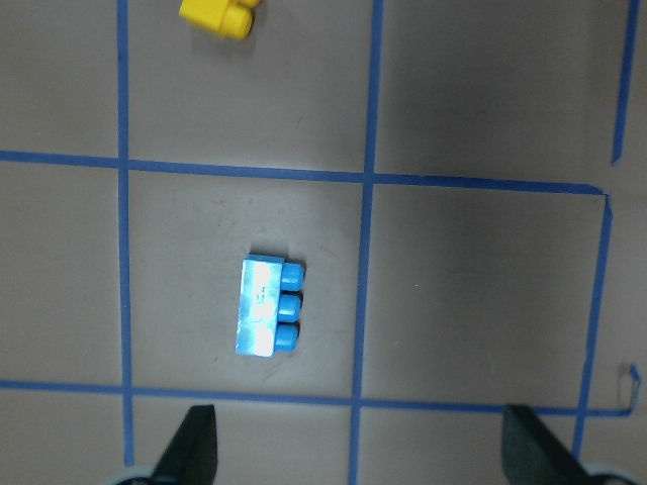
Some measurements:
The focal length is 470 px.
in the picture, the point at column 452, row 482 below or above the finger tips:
below
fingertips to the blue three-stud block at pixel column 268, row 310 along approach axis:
11 inches
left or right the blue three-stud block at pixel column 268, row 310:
left
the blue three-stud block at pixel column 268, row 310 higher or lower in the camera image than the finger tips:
higher
